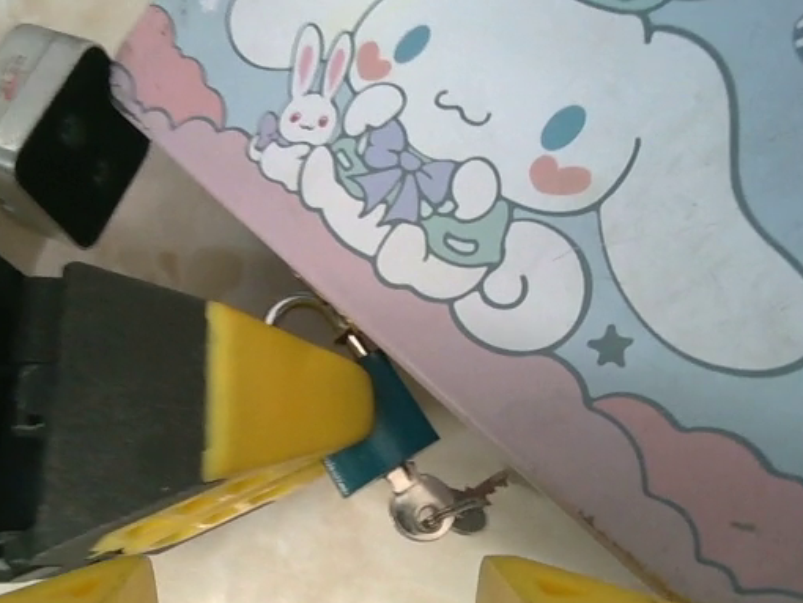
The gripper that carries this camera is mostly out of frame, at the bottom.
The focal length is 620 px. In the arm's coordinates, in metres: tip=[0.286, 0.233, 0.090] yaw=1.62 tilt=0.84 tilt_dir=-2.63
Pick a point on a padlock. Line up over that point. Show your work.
Padlock: at (402, 433)
Going straight down, the gripper lands at: (452, 561)
Gap right in the image ~ 0.002 m
Gap up in the image ~ 0.028 m
Image right, in the arm's axes = (cos(yaw), sin(yaw)) = (cos(1.62), sin(1.62)) = (-0.049, 0.999)
Image up, in the arm's axes = (-sin(yaw), cos(yaw)) = (-0.999, -0.049)
Move = gap right * image right + gap up * image up = 0.002 * (-0.049, 0.999) + 0.028 * (-0.999, -0.049) = (-0.028, 0.001) m
Goal = tip + move = (0.286, 0.233) + (-0.028, 0.001) = (0.258, 0.234) m
Distance to move = sqrt((-0.028)**2 + 0.001**2) = 0.028 m
Lined up before moving (within 0.02 m)? 0.028 >= 0.02, so no
